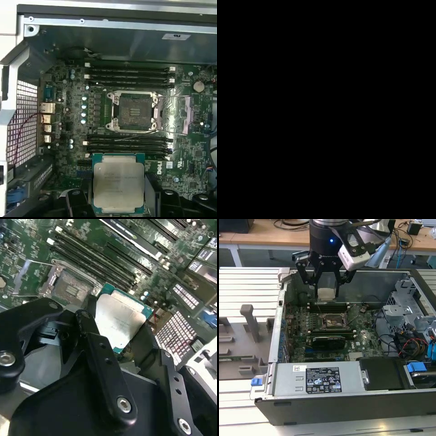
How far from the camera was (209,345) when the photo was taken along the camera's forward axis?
0.193m

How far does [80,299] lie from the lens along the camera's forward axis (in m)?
0.322

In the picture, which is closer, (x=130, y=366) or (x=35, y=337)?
(x=35, y=337)

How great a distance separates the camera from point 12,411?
55 mm

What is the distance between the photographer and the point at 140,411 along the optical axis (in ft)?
0.234

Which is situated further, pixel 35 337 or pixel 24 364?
pixel 35 337

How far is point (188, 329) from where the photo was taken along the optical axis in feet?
0.831

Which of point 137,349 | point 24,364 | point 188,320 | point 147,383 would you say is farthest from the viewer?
point 188,320

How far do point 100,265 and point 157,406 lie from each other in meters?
0.259

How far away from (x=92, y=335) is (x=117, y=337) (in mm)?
65

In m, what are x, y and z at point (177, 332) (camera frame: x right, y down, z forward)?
(0.104, 0.008, 0.272)

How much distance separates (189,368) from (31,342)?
9.8 cm

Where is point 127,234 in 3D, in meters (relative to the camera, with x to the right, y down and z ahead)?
(0.023, -0.111, 0.211)

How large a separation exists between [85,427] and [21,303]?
12.73 inches

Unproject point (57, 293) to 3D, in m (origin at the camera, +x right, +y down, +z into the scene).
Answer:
(-0.091, -0.060, 0.317)

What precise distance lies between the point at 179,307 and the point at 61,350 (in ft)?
0.794

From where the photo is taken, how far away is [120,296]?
0.136 meters

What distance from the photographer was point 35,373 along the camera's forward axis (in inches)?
10.00

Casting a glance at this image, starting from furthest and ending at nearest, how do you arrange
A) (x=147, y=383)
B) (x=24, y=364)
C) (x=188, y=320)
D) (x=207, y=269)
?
(x=207, y=269), (x=188, y=320), (x=147, y=383), (x=24, y=364)

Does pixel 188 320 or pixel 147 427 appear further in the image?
pixel 188 320

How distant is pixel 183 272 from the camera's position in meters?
0.276

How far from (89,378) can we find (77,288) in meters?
0.259

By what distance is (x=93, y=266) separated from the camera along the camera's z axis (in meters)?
0.296
